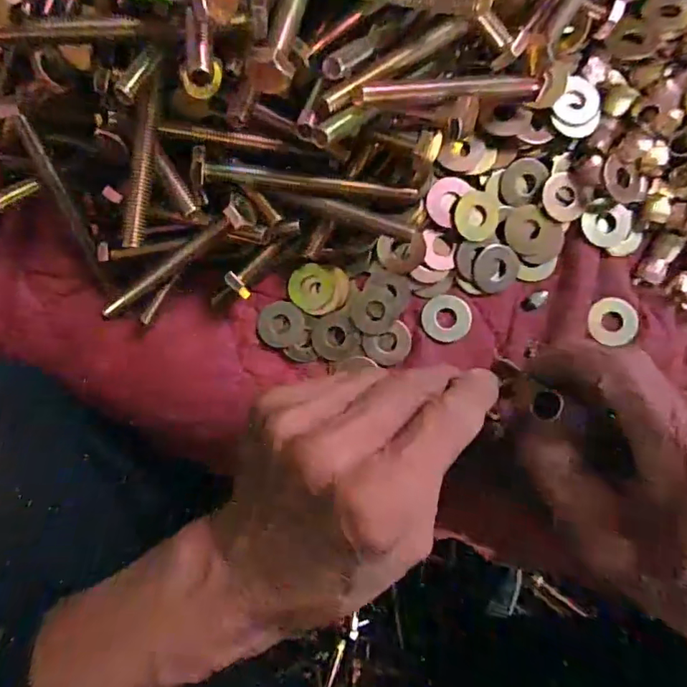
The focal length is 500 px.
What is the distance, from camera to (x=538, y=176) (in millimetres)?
267

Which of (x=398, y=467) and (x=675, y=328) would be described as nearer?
(x=398, y=467)

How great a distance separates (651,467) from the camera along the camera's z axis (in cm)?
18.6

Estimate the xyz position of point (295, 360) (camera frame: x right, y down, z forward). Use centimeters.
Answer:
(-2.7, 0.9, 27.0)

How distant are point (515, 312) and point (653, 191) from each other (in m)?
0.090

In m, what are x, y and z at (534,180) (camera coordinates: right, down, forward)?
(0.095, -0.083, 0.267)

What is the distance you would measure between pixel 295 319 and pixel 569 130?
0.164 metres

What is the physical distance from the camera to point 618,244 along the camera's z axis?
0.908 ft

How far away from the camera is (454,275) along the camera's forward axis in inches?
10.64

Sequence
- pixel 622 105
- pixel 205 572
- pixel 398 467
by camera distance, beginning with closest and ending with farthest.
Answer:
1. pixel 398 467
2. pixel 205 572
3. pixel 622 105

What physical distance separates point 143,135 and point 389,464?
6.16 inches

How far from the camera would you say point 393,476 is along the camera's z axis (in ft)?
0.570

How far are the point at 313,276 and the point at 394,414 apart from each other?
104mm

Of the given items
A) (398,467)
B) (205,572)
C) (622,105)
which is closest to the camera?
(398,467)

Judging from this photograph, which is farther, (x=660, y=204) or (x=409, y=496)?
(x=660, y=204)

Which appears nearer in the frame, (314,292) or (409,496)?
(409,496)

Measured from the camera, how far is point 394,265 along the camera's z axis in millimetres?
265

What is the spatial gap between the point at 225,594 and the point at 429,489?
9.2cm

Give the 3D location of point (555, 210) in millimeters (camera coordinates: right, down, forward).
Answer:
(106, -68, 269)

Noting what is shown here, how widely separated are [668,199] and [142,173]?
0.835 feet

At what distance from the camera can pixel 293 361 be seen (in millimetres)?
270

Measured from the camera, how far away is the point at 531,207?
0.876ft

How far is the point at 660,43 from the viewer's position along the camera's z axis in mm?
261
